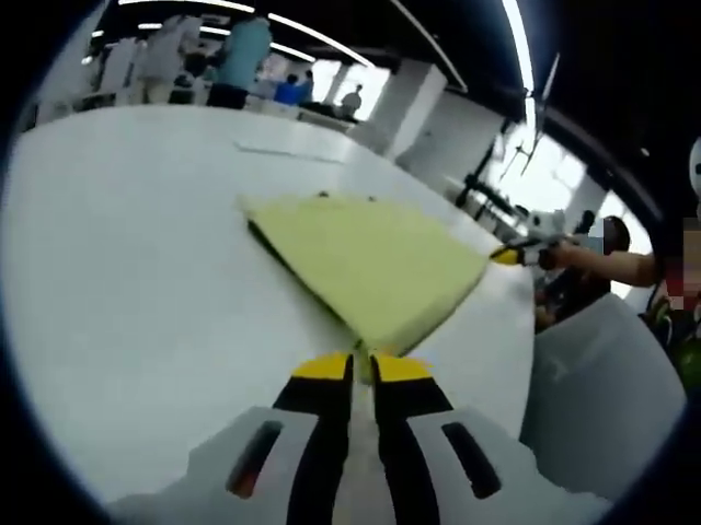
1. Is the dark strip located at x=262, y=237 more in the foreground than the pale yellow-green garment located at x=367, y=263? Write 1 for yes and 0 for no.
1
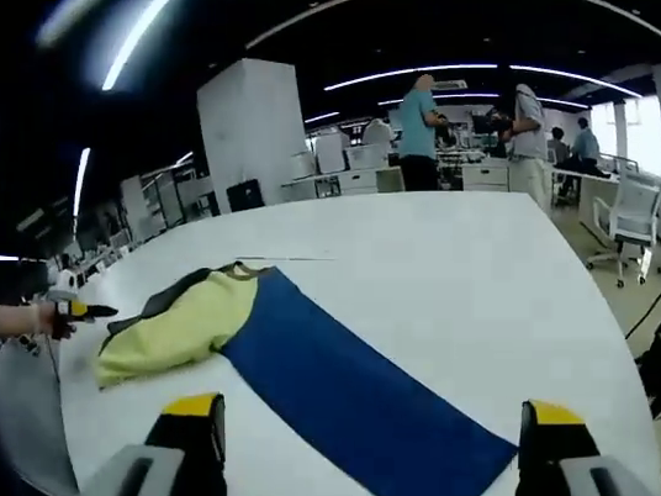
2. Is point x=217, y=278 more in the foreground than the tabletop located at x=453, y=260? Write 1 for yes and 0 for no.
0
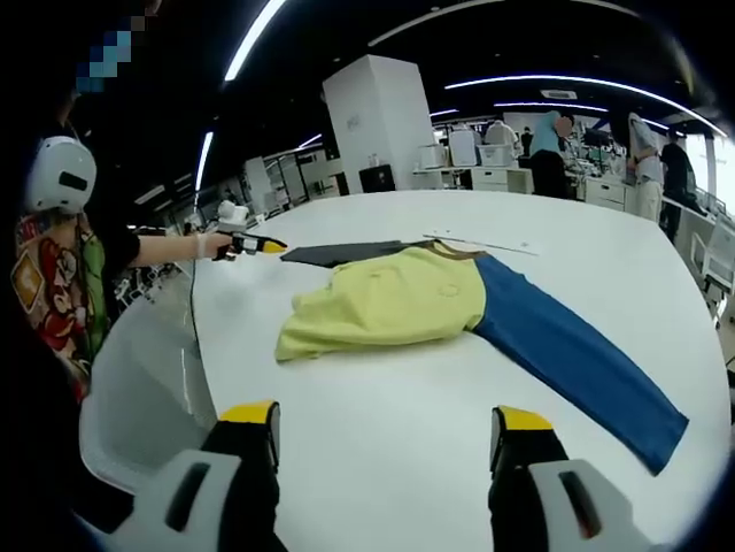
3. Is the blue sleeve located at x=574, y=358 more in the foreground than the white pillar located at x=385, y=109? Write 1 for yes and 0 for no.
1
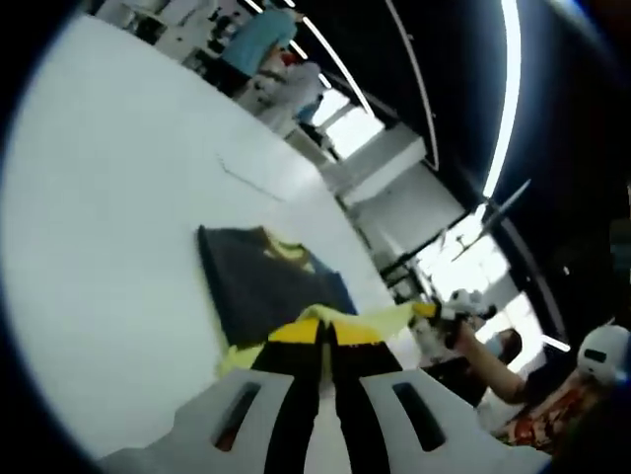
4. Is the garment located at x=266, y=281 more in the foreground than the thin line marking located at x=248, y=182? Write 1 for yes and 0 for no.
1
